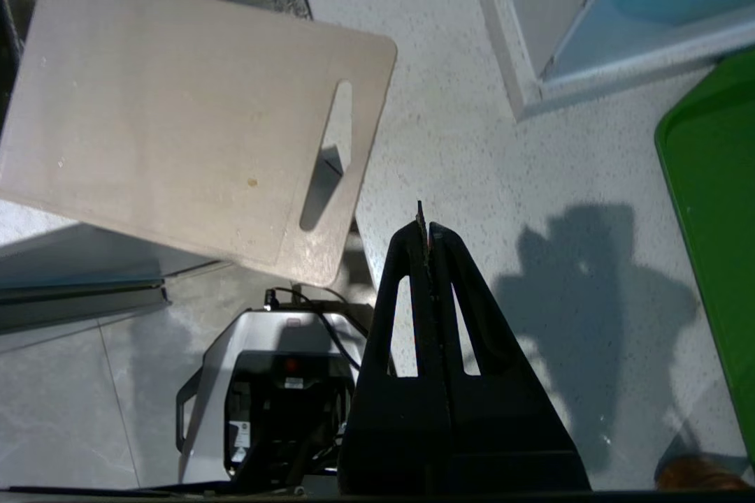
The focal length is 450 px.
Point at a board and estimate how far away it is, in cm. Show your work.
Pixel: (180, 133)
Endpoints: (18, 72), (366, 165)
Size in the image = √((366 - 18)² + (165 - 72)²) = 360 px
Physical size ≈ 37.7 cm
Depth = focal length × physical size / size in the image = 450 × 37.7 / 360 = 47.1 cm
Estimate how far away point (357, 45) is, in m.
0.436
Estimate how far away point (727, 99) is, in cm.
40.0
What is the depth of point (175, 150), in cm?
44.7
